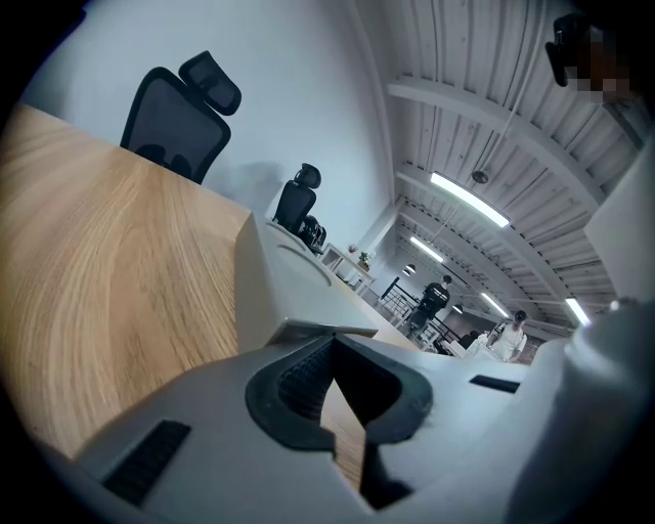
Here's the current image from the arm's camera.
Measured from the camera, the box @ (268, 268) is 11.5 centimeters away.
Out of the spot at pixel (424, 265) and the spot at pixel (316, 183), closest to the camera is the spot at pixel (316, 183).
As far as I can tell, the spot at pixel (264, 275) is 11.2 centimeters from the camera.
Of the two, the spot at pixel (432, 207) and the spot at pixel (361, 307), the one nearest the camera is the spot at pixel (361, 307).
From the lens, the spot at pixel (268, 300) is about 9.4 centimeters away.
Going straight from the box @ (268, 268) to the spot at pixel (424, 212) covers 468.7 centimeters.
Seen from the camera, the spot at pixel (424, 212) lies at a depth of 375.8 centimeters.
